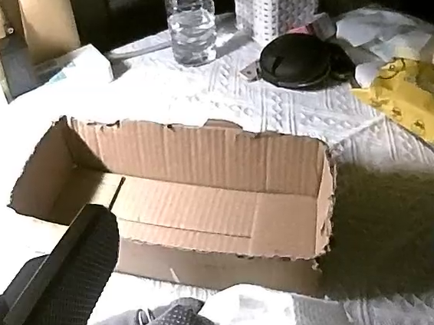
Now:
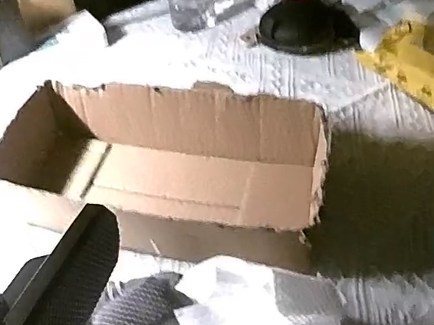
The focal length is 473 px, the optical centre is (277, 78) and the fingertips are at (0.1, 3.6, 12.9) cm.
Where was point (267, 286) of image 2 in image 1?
[287, 310]
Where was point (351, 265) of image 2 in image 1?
[356, 288]
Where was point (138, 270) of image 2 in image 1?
[159, 297]
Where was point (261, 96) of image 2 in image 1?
[269, 134]
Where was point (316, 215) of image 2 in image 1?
[326, 244]
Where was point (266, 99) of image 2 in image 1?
[273, 136]
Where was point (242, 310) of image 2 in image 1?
out of view
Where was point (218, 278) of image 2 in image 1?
[241, 304]
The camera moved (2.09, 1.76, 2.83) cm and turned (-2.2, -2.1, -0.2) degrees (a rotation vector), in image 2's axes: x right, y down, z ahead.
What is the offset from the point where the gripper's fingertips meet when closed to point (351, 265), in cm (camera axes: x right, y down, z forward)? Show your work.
Match in image 1: (356, 288)
Lens distortion: too large to triangulate
Depth by eye ≈ 33.3 cm
Right of the camera ≈ 5.5 cm
Down from the camera ≈ 14.1 cm
Offset = (right, down, depth) - fingertips = (5.5, 14.1, 33.3) - (0.1, 3.6, 12.9) = (5.4, 10.5, 20.4) cm
Would closing now pinch that exact spot? no
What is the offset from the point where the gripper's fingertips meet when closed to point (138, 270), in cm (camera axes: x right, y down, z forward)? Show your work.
Match in image 1: (159, 297)
Lens distortion: significant, but it mostly cancels in the depth
Without the rotation = (159, 297) rotated by (2.2, 2.1, 0.2) degrees = (178, 273)
Shift in x = 178 - 138 = 40 px
Pixels from centre = 178 - 277 = -99 px
Depth = (focal length × move right - pixels from centre × move ahead) / shift = (473 × 2.09 - (-99) × 2.83) / 40 = (988.57 - (-280.17)) / 40 = 1268.74 / 40 = 31.7 cm
Right of the camera ≈ -10.3 cm
Down from the camera ≈ 14.2 cm
Offset = (right, down, depth) - fingertips = (-10.3, 14.2, 31.7) - (0.1, 3.6, 12.9) = (-10.4, 10.6, 18.8) cm
Would closing now pinch that exact spot? no
